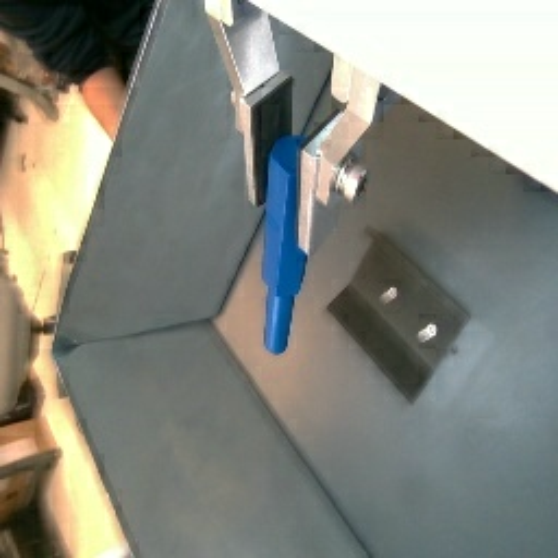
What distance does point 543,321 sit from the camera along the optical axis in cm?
31.7

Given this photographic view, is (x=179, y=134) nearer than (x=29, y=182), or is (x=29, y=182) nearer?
(x=179, y=134)

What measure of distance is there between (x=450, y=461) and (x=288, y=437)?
195mm

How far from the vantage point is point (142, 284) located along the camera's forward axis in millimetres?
497

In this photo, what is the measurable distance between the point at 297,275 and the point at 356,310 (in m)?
0.241

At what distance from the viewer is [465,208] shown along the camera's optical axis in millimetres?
355

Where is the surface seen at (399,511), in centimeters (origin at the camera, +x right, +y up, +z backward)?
(14.2, -19.6, -37.8)

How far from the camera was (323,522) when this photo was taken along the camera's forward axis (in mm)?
404

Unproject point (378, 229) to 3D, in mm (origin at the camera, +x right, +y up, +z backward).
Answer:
(125, 43, -403)

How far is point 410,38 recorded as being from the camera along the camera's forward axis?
2.55 inches

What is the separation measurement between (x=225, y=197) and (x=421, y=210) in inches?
9.90

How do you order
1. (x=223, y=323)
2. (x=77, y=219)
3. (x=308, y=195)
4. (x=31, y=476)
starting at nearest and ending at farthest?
(x=308, y=195), (x=223, y=323), (x=77, y=219), (x=31, y=476)

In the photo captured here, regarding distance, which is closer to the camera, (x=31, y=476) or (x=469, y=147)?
(x=469, y=147)

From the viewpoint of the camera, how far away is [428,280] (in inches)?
12.86

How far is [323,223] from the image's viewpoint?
0.135 meters

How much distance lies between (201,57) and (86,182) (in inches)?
80.73

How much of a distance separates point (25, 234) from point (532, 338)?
3.157 meters

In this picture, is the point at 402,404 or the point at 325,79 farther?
the point at 325,79

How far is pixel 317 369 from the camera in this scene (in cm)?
43.8

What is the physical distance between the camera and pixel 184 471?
42.9 cm

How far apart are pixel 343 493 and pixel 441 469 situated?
117mm

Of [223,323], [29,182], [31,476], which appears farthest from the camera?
[29,182]

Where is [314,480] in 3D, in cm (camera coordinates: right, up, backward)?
(5.3, -19.1, -42.6)
